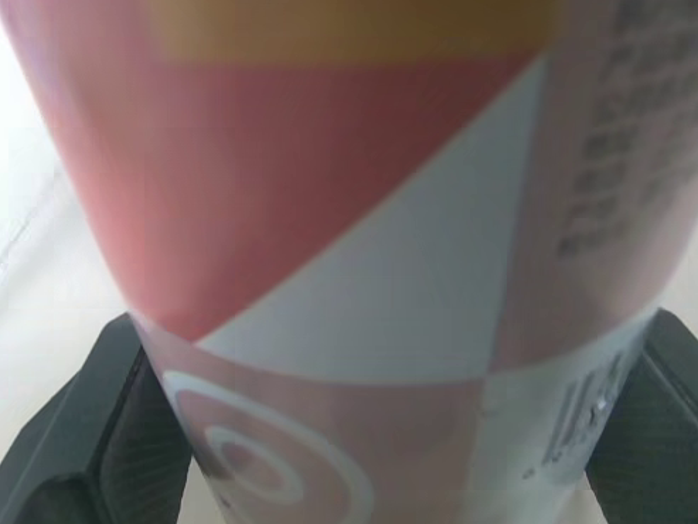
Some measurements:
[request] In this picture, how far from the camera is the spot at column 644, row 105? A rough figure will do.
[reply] 44 millimetres
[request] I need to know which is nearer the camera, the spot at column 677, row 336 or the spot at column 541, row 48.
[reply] the spot at column 541, row 48
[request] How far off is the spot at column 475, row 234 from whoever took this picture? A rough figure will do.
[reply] 46 millimetres
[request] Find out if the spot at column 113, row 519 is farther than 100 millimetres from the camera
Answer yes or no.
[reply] no
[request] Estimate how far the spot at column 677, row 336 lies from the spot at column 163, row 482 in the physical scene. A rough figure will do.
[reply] 66 millimetres
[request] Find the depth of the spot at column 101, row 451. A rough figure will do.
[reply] 55 millimetres
